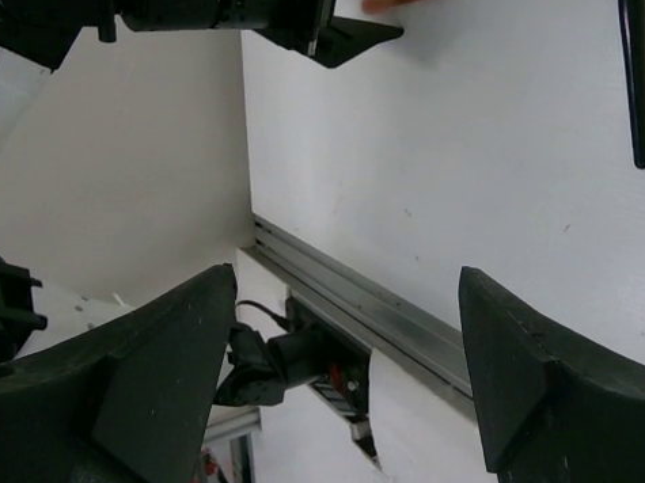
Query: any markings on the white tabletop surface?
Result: A few small brownish specks
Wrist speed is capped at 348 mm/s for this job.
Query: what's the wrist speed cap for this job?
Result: The wrist speed is capped at 348 mm/s.
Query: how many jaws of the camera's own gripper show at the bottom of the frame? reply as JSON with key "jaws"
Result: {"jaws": 2}
Query: If the hand keeps moving straight where it points, how far until the fingertips are level with the metal rail seen at (367, 312)? Tell me briefly.
Result: Estimated 19.7 centimetres.
Query: Forward gap along the gripper's pointing direction between gripper tips and the spot seen at (628, 23)? Tell me briefly.
Result: Roughly 16.3 centimetres.
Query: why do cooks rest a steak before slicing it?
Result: Resting helps the meat hold on to its juices when it's cut.
Query: So is the spot seen at (628, 23) left of the fingers, or right of them? Tell me briefly.
Result: Looks like right.
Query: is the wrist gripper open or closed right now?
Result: Open
Query: Give me the side offset to the metal rail seen at (367, 312), measured from the fingertips. Tell me briefly.
Result: Probably 0.7 centimetres right.
